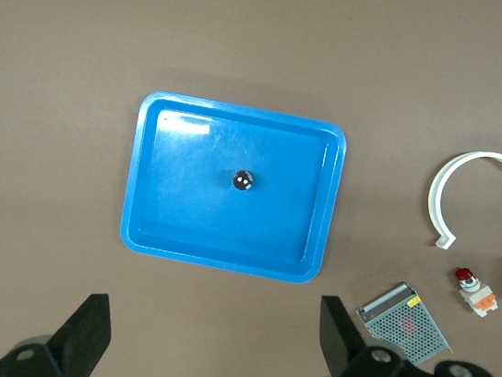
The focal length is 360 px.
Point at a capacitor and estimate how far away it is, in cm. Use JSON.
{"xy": [243, 179], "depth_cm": 54.8}
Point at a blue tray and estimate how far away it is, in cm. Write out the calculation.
Position in the image: (147, 222)
Edge pixels: (129, 167), (334, 207)
Apparent span = sqrt((334 - 129)**2 + (207 - 167)**2) = 209 px
Real span ~ 33.9 cm
Distance = focal length * real span / apparent span = 360 * 33.9 / 209 = 58.4 cm
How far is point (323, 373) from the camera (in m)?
0.634
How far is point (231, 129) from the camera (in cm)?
59.7
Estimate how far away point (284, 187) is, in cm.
60.5
